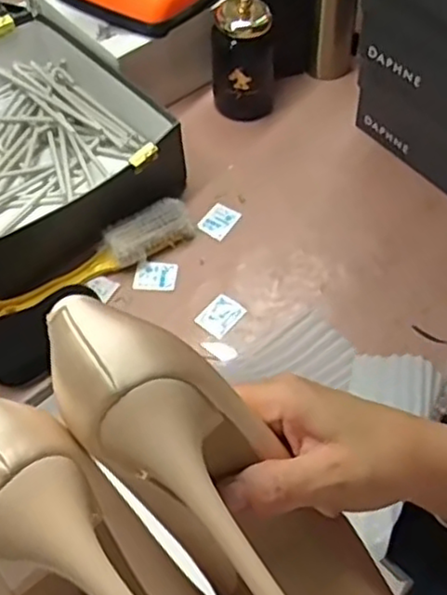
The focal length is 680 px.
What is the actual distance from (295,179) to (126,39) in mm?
260

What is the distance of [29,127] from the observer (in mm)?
839

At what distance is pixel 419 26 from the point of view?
0.628m

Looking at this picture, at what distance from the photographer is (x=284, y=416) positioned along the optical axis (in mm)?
332

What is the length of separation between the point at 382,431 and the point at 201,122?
60.5 cm

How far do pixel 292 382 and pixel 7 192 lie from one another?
1.880 ft

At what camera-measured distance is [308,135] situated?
33.15 inches

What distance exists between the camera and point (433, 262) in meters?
0.750

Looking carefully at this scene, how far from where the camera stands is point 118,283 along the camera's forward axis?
2.416 feet

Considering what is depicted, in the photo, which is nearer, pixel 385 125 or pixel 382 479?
pixel 382 479

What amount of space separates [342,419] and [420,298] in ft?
1.381

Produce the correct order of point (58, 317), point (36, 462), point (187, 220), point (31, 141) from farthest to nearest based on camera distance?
point (31, 141)
point (187, 220)
point (58, 317)
point (36, 462)

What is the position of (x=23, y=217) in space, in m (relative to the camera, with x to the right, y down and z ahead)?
(-0.231, -0.093, 0.792)

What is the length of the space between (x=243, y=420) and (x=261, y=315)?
394 mm

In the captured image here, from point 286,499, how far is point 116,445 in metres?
0.082

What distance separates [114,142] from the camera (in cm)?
82.9

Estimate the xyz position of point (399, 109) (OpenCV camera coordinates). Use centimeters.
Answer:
(19.9, -21.2, 75.3)

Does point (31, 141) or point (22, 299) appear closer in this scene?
point (22, 299)

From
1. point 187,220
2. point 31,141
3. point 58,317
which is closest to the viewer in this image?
point 58,317

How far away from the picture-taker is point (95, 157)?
821 mm

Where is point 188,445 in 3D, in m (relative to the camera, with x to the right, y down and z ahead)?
(-0.014, 0.057, 0.271)

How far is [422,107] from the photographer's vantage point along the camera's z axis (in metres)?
0.712

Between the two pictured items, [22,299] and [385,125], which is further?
[385,125]
